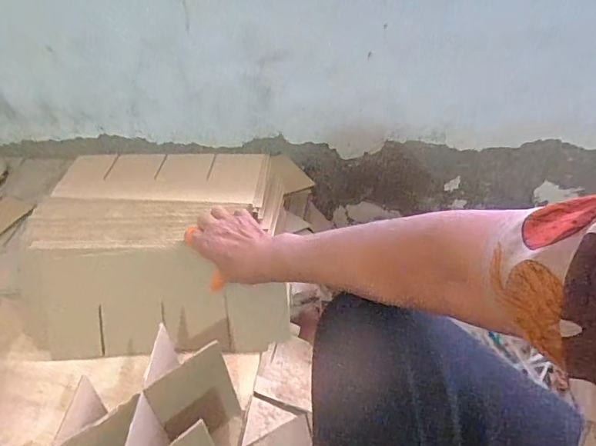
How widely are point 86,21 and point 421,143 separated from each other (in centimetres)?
63.4

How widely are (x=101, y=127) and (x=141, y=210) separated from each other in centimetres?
35.3

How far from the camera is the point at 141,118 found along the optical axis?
2.913ft

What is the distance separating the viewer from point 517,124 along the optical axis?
0.849 meters

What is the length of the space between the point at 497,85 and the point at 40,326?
0.769 meters

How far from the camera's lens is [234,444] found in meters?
0.505

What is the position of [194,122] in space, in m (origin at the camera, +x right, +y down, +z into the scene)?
(-0.198, -0.193, 0.885)

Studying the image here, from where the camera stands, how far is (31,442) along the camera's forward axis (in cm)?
51.7

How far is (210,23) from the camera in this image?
76.2 centimetres

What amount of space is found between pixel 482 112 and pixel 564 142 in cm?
20.7

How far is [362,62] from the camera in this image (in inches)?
29.29

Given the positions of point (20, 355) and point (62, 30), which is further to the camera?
point (62, 30)

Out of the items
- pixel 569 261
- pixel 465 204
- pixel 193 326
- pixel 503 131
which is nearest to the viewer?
pixel 569 261

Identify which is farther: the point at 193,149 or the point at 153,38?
the point at 193,149

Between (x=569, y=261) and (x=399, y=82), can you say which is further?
(x=399, y=82)

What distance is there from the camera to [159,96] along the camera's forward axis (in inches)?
33.34

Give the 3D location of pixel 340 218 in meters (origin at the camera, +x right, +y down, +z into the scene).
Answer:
(0.095, -0.009, 1.025)

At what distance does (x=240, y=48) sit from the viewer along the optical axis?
0.790 m

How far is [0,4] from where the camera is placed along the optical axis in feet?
2.495

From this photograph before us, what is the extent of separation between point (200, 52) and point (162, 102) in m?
0.129

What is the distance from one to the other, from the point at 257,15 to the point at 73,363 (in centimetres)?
58.4

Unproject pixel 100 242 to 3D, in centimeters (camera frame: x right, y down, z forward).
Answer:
(-26.0, 2.6, 60.8)

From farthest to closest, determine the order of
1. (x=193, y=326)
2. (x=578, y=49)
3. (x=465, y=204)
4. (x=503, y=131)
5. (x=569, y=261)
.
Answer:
(x=465, y=204)
(x=503, y=131)
(x=578, y=49)
(x=193, y=326)
(x=569, y=261)
